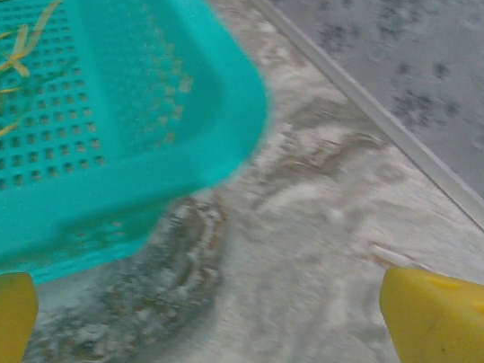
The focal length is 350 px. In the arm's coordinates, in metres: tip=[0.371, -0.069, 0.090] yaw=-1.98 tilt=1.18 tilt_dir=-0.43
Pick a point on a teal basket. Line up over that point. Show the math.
Teal basket: pixel (154, 114)
Where the gripper would land: (203, 355)
Error right in the picture ≈ -0.023 m
Error up in the picture ≈ 0.087 m
Picture right, in the arm's axes = (cos(yaw), sin(yaw)) = (cos(-1.98), sin(-1.98)) = (-0.398, -0.917)
Picture up, in the arm's axes = (-sin(yaw), cos(yaw)) = (0.917, -0.398)
Move = error right × picture right + error up × picture up = -0.023 × (-0.398, -0.917) + 0.087 × (0.917, -0.398) = (0.089, -0.014) m
New position = tip + move = (0.371, -0.069) + (0.089, -0.014) = (0.460, -0.083) m
Length of the move = √(0.089² + (-0.014)²) = 0.090 m
Lined up to begin with (within 0.02 m)? 0.090 ≥ 0.02, so no
